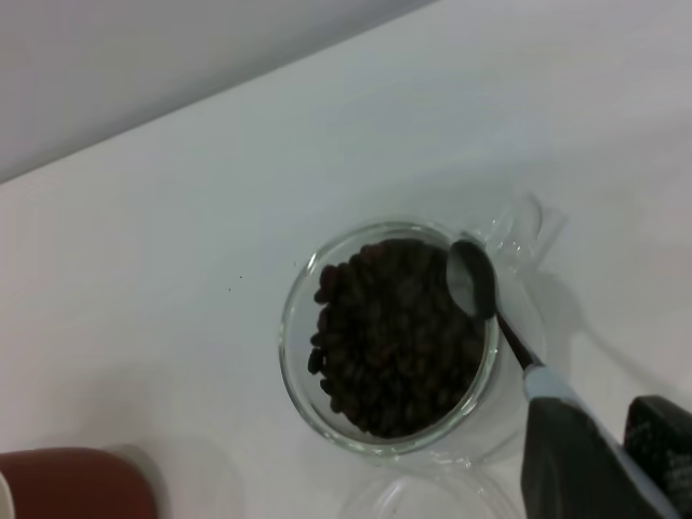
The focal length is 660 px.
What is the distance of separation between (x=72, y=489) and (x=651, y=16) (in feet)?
1.13

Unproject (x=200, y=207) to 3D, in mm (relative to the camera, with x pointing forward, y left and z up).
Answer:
(409, 87, 36)

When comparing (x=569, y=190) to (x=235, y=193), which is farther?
(x=235, y=193)

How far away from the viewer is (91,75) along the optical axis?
42.9 cm

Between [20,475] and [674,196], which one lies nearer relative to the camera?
[674,196]

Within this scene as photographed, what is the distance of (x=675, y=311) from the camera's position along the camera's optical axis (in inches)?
10.07

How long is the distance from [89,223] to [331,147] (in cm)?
19.6

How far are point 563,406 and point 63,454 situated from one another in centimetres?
29.8

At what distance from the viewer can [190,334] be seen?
38.2 centimetres

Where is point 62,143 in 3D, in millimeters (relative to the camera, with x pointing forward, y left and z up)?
(497, 208, 92)

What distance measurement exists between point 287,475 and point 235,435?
0.129 ft

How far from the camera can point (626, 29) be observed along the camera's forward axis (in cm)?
29.7

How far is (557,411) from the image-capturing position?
4.55 inches

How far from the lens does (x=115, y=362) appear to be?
408mm

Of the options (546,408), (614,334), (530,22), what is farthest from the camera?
(530,22)

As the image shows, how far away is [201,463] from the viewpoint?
0.35 m

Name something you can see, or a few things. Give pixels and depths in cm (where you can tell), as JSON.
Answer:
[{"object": "coffee beans", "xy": [395, 333], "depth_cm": 24.0}, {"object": "blue spoon", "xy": [500, 315]}]

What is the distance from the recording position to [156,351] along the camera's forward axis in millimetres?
393
